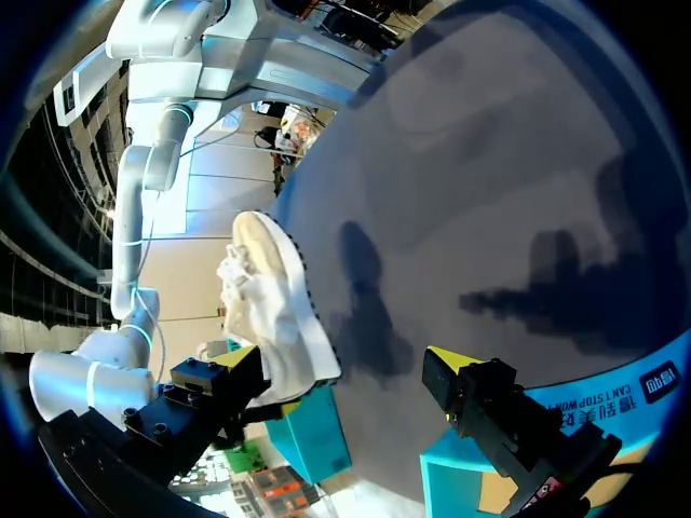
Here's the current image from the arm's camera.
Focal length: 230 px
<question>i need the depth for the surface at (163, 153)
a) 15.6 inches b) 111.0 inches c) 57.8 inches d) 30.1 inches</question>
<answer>a) 15.6 inches</answer>
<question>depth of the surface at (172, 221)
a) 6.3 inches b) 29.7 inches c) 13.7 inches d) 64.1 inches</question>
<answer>d) 64.1 inches</answer>
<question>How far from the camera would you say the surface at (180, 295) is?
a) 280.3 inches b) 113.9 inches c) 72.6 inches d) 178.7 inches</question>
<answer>c) 72.6 inches</answer>
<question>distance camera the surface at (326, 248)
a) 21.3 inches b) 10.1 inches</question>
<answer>a) 21.3 inches</answer>
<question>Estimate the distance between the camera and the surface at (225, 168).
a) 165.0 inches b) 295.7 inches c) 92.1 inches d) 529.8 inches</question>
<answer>c) 92.1 inches</answer>
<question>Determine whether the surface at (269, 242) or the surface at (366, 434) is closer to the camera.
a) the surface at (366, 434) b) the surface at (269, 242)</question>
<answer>b) the surface at (269, 242)</answer>
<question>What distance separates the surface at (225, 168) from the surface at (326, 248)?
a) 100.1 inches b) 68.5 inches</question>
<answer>a) 100.1 inches</answer>
